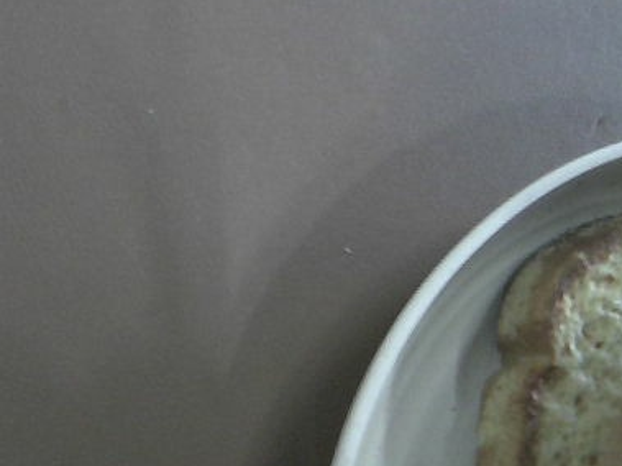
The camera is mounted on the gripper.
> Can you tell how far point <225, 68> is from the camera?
162 mm
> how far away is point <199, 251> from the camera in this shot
161 mm
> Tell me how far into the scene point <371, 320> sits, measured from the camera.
176 mm
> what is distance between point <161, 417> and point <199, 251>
35 mm
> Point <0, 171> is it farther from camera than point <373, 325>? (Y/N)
N
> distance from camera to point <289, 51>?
167 mm
